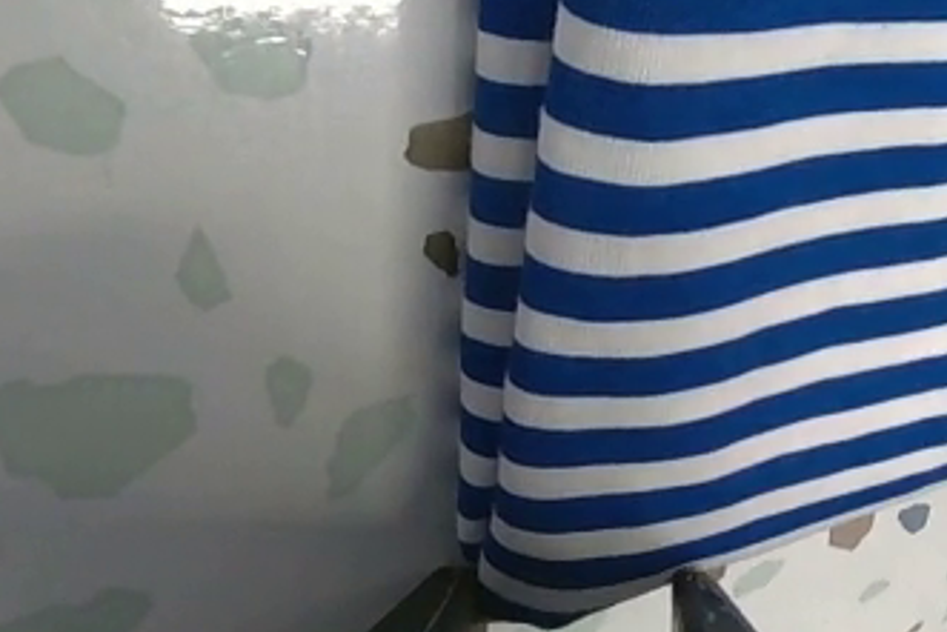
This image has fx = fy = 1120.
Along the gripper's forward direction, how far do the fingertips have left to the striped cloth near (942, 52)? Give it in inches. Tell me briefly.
1.2 inches.
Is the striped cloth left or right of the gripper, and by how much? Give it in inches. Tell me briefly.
Roughly 1.7 inches right.
